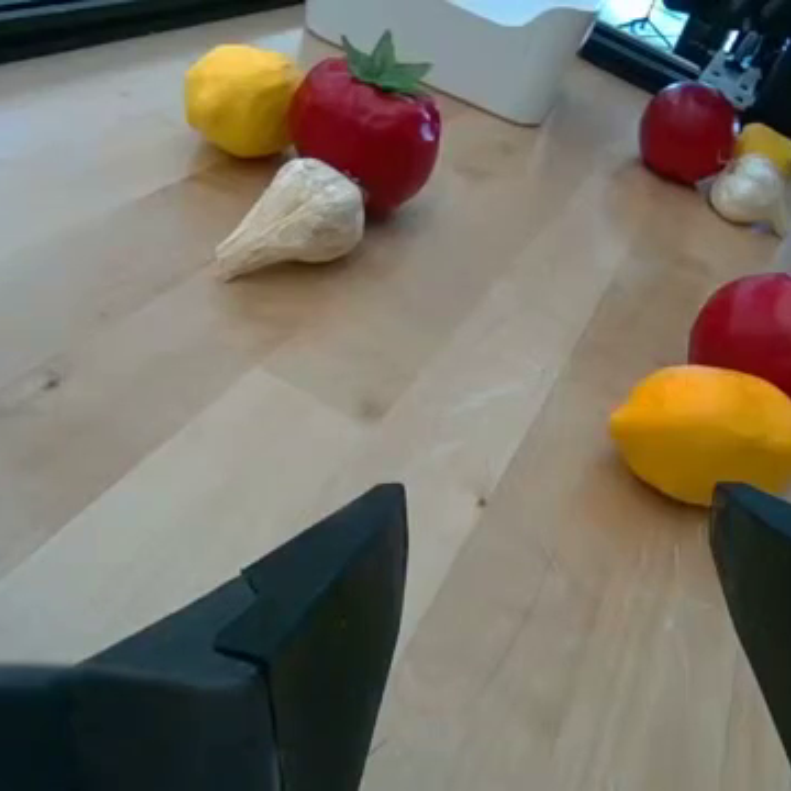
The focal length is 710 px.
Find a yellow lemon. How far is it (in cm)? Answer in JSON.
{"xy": [710, 427], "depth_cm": 24.1}
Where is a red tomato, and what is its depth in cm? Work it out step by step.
Location: (691, 117)
Edges: (672, 179), (703, 85)
Apparent size = sqrt((703 - 672)^2 + (179 - 85)^2) = 99 px
True size: about 6.5 cm
Distance from the camera = focal length * true size / apparent size = 710 * 6.5 / 99 = 46.6 cm
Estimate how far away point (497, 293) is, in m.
0.331
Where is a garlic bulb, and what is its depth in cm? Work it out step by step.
Location: (304, 223)
Edges: (255, 204), (325, 260)
Apparent size = sqrt((325 - 255)^2 + (260 - 204)^2) = 90 px
True size: about 3.4 cm
Distance from the camera = focal length * true size / apparent size = 710 * 3.4 / 90 = 26.8 cm
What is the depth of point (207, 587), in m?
0.188
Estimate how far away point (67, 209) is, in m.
0.275
